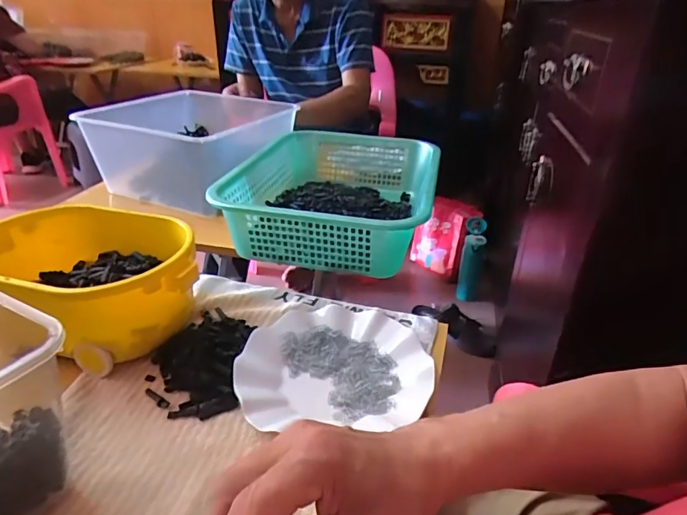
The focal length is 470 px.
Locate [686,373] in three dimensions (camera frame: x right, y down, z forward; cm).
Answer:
(25.5, 8.6, 35.2)

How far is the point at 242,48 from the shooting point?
4.525 feet

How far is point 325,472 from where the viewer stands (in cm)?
22.7

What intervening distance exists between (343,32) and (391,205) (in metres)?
0.677

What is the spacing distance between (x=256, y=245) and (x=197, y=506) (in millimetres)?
355

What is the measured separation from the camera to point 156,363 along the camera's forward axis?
1.561 feet

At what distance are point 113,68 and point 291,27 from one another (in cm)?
153.9

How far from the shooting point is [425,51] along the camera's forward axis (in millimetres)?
1739

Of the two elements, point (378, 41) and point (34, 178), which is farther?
point (34, 178)

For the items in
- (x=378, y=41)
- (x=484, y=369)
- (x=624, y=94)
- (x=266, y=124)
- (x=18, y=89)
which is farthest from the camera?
(x=18, y=89)

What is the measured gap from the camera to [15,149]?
233.7 cm

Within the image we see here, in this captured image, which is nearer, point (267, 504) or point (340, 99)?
point (267, 504)

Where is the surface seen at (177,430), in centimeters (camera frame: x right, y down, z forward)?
(-14.3, 14.9, 40.8)

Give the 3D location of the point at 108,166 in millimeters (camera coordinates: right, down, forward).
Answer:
(-439, -170, 886)

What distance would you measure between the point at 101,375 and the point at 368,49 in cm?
109.7

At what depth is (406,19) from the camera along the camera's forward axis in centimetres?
159.4

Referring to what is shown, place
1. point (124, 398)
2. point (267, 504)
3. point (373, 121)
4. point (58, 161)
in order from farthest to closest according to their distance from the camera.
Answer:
point (58, 161), point (373, 121), point (124, 398), point (267, 504)

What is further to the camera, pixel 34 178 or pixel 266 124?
pixel 34 178

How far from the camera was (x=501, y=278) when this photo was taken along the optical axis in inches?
59.72

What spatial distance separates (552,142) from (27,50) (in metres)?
2.132

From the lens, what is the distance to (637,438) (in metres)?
0.316

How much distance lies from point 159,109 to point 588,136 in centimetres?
78.2

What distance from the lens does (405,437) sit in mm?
279
